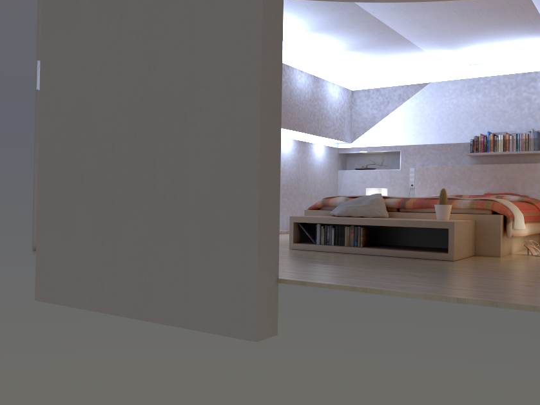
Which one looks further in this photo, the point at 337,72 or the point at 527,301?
the point at 337,72

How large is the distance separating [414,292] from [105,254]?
2039 millimetres

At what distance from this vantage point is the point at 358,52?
7.36 m

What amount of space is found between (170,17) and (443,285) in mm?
2251

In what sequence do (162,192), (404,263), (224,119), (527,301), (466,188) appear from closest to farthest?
(527,301), (224,119), (162,192), (404,263), (466,188)

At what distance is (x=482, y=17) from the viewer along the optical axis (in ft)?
19.4

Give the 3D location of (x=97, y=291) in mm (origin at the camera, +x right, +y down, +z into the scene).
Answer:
(-1161, 603, 3830)

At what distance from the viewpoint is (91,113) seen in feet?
12.7

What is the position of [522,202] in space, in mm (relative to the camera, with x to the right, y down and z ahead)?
(2859, -1, 6535)

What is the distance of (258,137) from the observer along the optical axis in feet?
10.2

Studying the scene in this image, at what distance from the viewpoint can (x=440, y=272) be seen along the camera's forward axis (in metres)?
3.75

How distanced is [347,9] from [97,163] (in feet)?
10.4

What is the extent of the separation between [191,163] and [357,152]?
5.86m

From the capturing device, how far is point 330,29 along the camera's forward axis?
252 inches

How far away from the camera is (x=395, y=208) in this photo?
5546 millimetres

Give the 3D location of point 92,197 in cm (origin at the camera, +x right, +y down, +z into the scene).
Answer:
(-121, -3, 387)

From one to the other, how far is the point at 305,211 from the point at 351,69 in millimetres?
3210

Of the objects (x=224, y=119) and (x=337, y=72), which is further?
(x=337, y=72)

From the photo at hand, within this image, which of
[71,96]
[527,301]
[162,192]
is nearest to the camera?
[527,301]

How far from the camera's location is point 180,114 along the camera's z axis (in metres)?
3.43

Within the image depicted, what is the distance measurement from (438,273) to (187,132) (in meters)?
1.82

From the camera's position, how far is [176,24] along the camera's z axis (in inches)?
136

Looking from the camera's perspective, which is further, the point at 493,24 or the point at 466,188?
the point at 466,188
